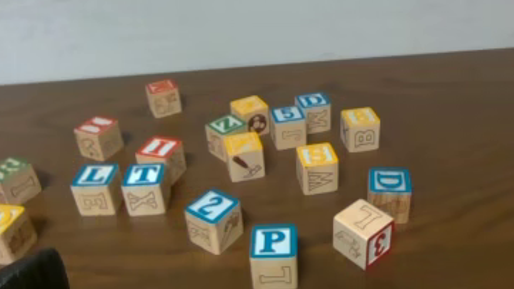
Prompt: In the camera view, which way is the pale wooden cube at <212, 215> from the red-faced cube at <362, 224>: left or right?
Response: Left.

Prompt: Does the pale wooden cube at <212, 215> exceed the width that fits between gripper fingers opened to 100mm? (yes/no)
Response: No.

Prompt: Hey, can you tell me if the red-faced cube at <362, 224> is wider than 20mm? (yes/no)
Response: Yes.

